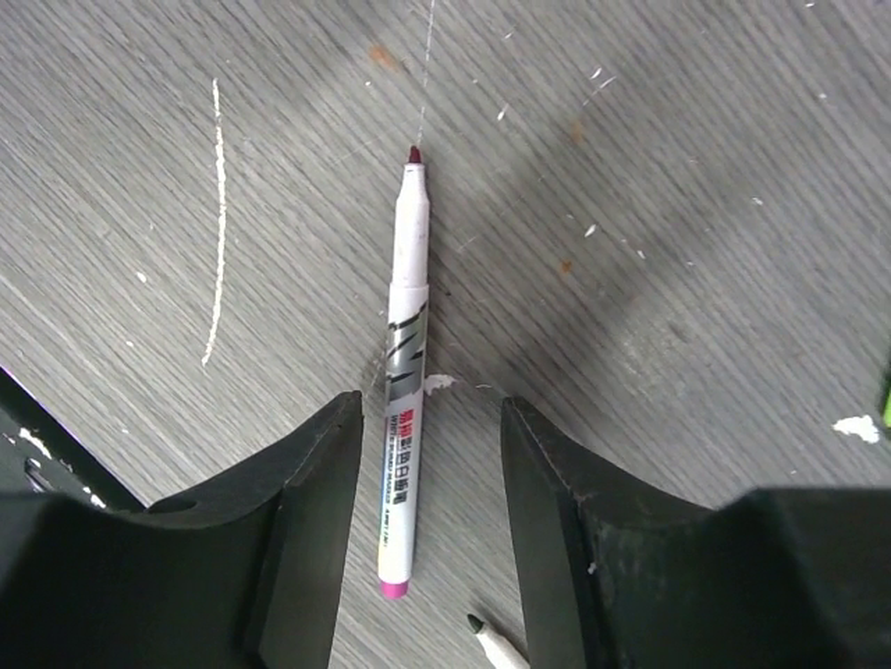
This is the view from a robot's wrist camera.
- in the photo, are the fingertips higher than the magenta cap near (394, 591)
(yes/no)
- Yes.
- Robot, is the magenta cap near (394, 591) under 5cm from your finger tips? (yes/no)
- No.
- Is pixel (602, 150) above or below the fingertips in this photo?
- Above.
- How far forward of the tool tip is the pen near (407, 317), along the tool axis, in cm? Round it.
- 1cm.
